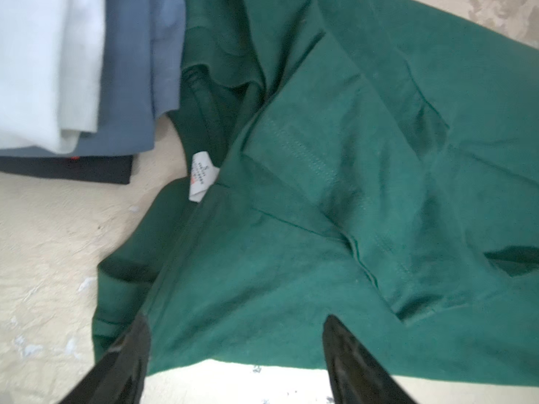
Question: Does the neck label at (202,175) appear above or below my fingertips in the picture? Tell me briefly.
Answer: In the picture, the neck label at (202,175) is above the fingertips.

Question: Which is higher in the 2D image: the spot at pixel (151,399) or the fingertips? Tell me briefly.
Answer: In the 2D image, the fingertips appear higher than the spot at pixel (151,399).

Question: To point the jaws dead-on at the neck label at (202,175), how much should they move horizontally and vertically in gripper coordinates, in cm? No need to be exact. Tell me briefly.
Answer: Go 2 centimetres to the left and 3 centimetres up.

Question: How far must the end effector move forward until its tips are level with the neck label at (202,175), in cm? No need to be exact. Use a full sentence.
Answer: Along the tool axis, the neck label at (202,175) sits beyond the tool tip by 7 centimetres.

